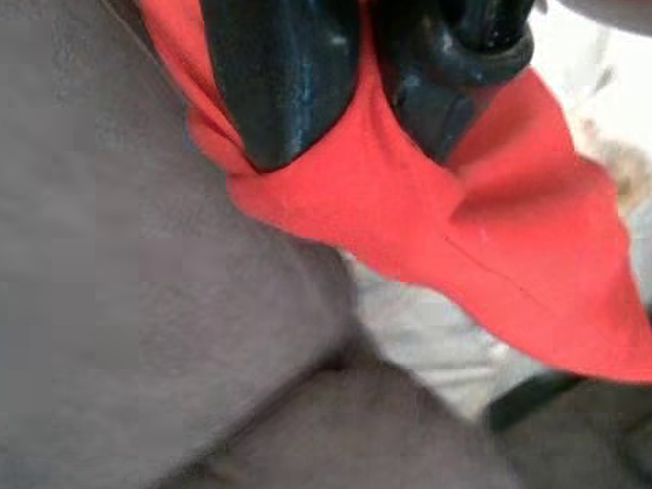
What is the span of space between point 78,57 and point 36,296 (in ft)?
0.42

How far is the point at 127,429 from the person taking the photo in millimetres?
356

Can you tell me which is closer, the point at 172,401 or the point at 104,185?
the point at 104,185

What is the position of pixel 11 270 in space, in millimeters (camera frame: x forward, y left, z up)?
(280, 166, -14)

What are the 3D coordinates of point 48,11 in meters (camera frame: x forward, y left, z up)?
(0.265, 0.138, 0.115)

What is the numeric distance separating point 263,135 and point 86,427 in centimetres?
33.9

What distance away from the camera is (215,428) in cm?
38.5

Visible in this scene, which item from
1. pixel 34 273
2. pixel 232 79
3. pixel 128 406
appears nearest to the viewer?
pixel 232 79

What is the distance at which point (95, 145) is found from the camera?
29.1 centimetres

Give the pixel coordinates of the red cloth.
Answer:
(477, 225)

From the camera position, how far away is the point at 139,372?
0.34 m

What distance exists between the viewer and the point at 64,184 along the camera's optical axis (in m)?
0.28

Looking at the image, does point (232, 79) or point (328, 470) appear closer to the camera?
point (232, 79)

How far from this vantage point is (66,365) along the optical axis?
314 millimetres

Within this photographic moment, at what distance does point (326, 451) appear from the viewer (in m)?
0.36

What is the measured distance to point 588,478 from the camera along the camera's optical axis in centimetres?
92.4

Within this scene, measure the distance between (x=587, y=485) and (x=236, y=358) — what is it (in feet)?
2.68

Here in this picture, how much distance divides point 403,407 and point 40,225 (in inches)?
10.66
